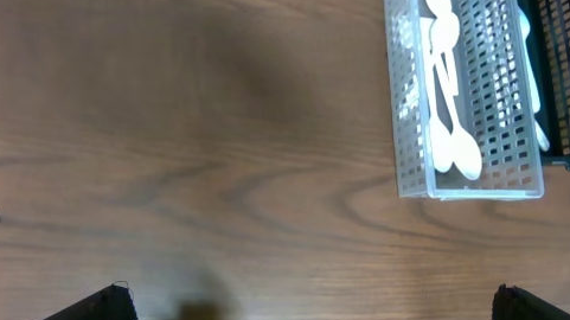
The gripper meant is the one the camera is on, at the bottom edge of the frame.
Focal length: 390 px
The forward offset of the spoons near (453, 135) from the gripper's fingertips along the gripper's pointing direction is 362 millimeters.
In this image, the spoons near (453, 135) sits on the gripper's right.
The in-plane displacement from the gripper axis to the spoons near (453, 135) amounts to 171 millimeters to the right and 92 millimeters down.
